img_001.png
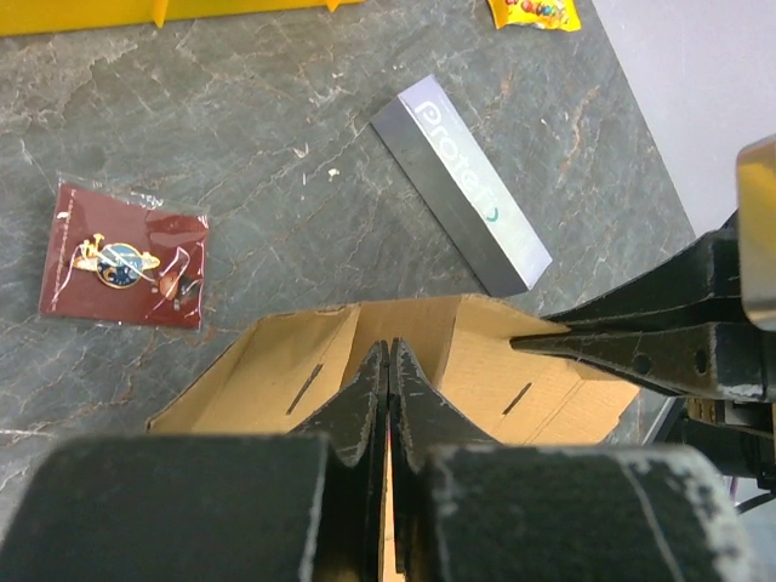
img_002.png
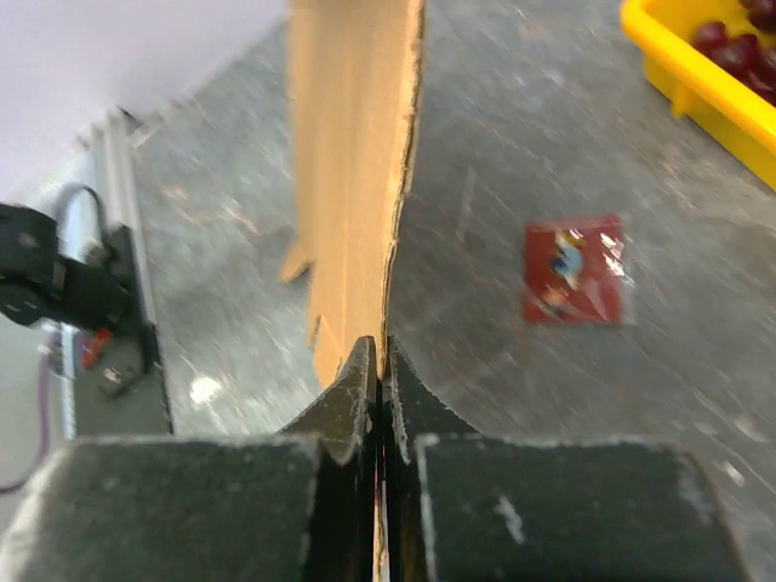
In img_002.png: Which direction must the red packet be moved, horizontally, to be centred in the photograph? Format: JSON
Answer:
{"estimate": "left"}
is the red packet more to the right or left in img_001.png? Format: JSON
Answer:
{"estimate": "left"}
